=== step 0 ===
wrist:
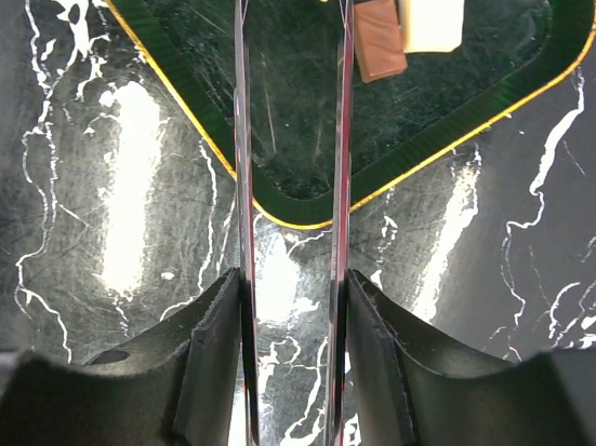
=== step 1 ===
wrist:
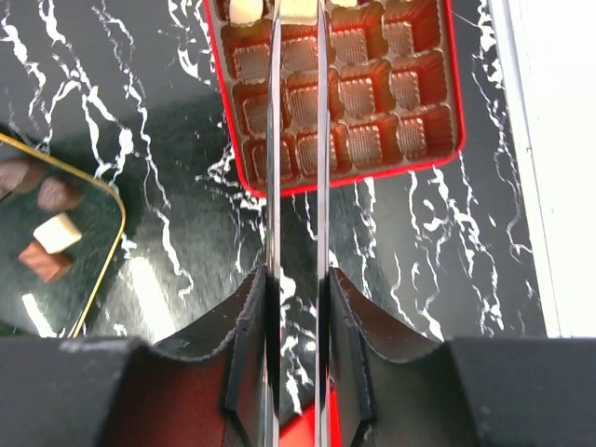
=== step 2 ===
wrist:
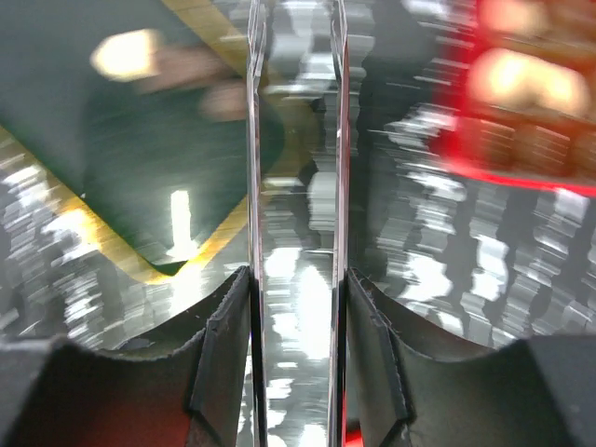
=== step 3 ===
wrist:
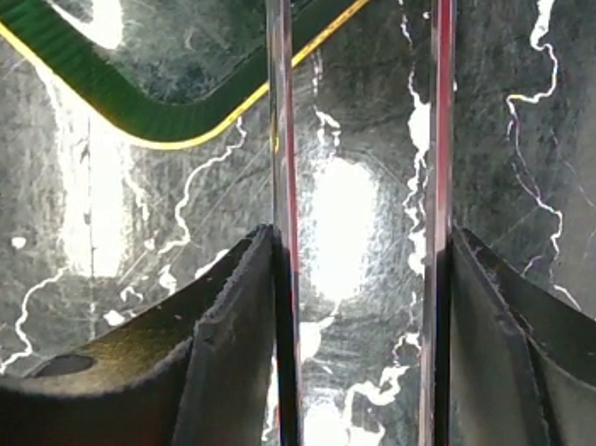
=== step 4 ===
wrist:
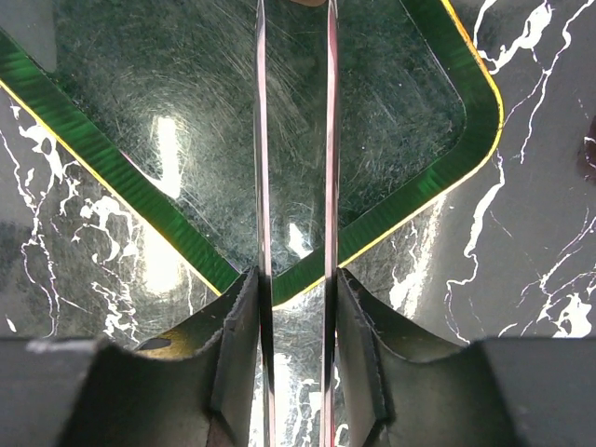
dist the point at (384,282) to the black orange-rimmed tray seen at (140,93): 18cm.
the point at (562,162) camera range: 21cm.
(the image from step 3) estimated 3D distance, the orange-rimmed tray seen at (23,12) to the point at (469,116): 16cm.
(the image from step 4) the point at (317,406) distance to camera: 28cm.
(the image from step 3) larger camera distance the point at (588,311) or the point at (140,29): The point at (588,311).
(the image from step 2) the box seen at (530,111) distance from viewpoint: 28cm.
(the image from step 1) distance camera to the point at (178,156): 33cm.
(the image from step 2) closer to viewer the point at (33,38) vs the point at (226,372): The point at (226,372).
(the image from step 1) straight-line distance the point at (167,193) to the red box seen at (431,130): 25cm.
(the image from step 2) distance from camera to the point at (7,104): 30cm.
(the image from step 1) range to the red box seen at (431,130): 33cm.
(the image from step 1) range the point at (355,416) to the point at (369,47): 32cm.
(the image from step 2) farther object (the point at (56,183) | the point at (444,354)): The point at (56,183).
